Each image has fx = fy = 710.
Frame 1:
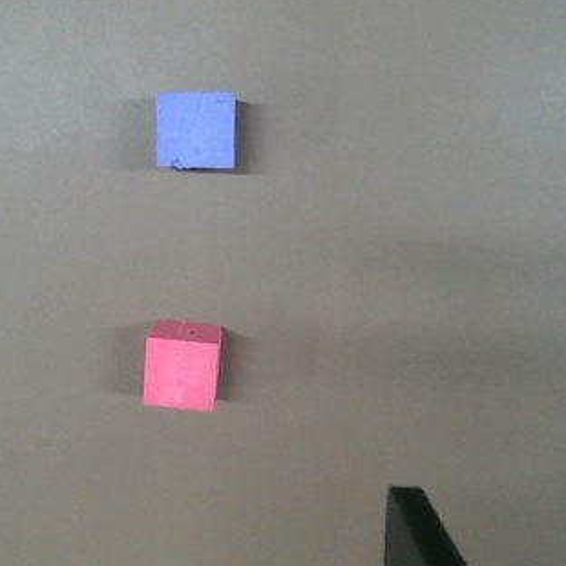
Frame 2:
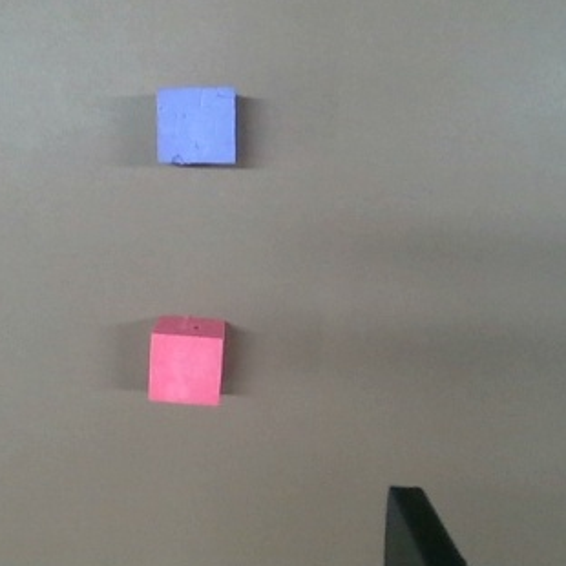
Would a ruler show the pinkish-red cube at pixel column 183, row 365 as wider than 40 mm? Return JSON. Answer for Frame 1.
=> {"answer": true}
